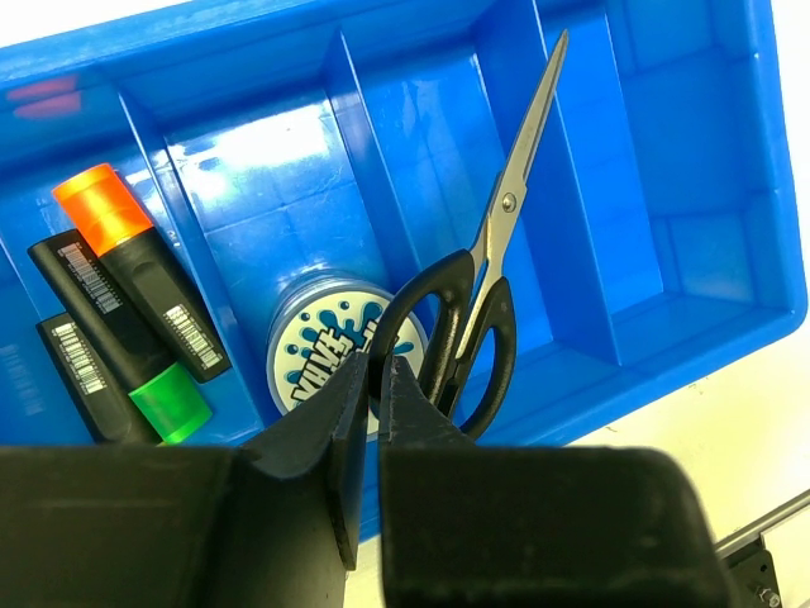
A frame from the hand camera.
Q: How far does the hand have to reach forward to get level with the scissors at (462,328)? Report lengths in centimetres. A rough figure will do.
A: About 2 cm along the axis.
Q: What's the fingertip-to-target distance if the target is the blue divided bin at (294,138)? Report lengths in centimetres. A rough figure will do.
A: Estimated at 14 cm.
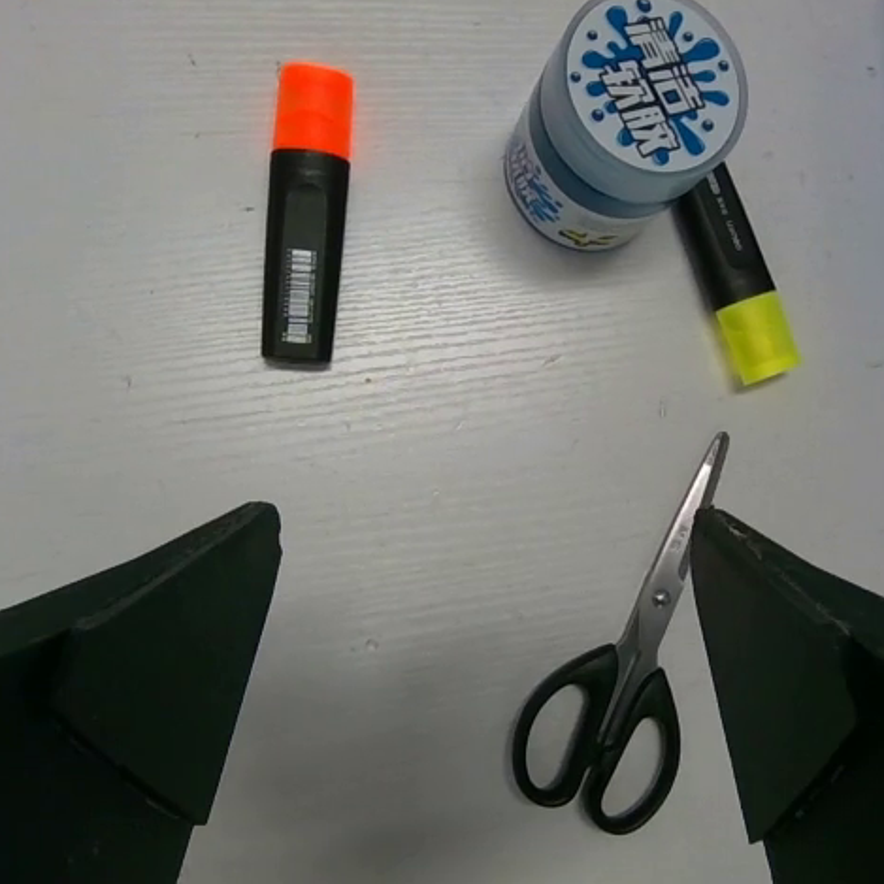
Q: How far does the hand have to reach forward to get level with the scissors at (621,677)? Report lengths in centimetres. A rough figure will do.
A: About 3 cm along the axis.
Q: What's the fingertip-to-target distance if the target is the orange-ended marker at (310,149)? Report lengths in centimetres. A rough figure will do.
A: Estimated at 17 cm.
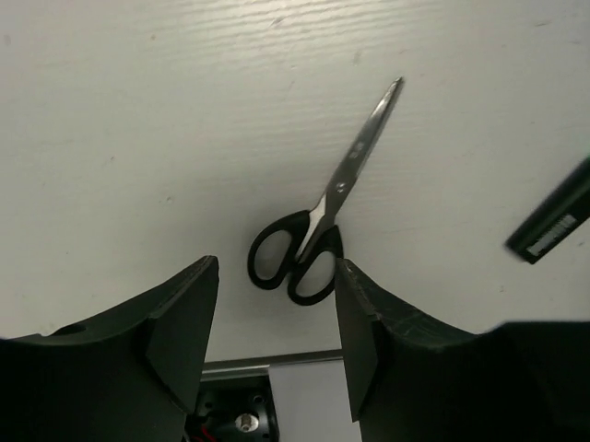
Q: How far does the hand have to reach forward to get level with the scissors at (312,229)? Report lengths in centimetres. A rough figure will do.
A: About 7 cm along the axis.
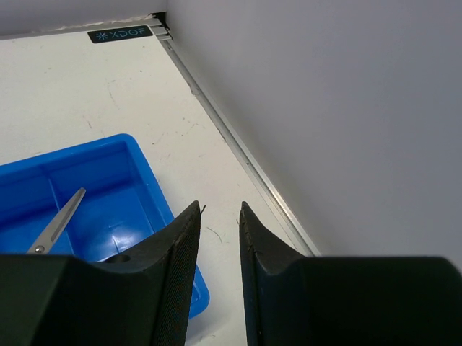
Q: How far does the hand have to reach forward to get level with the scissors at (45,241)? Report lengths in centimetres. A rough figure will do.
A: About 3 cm along the axis.
